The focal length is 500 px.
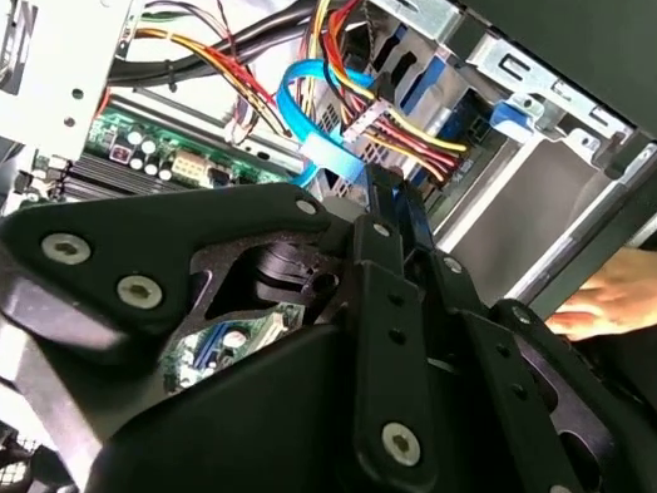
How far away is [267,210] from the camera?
0.105 meters

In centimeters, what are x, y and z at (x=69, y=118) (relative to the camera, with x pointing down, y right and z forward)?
(-4.0, -8.1, 15.7)

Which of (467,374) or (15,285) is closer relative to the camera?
(15,285)

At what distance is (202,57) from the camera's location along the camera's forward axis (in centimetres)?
24.3

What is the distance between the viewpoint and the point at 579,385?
10.2 cm

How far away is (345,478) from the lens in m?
0.064

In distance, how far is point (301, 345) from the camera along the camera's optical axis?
84mm

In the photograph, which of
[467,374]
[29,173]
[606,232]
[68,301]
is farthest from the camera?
[29,173]

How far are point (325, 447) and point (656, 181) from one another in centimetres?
19.9

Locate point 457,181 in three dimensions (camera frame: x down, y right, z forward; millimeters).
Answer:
(-26, 52, 198)

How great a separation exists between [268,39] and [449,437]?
0.726ft

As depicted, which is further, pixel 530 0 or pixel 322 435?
pixel 530 0

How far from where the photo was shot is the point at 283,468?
0.064 meters

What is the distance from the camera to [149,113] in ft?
1.043

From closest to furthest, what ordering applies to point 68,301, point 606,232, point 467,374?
1. point 68,301
2. point 467,374
3. point 606,232

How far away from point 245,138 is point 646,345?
563 millimetres

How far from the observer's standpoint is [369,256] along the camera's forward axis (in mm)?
112

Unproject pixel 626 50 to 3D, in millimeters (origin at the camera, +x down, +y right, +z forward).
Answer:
(-67, 102, 162)

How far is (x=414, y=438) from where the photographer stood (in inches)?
2.63

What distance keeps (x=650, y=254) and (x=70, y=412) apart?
0.527 m

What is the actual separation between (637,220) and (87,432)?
8.90 inches

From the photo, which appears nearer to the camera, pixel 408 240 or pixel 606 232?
pixel 408 240

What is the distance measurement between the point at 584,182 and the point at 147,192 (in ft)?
0.874
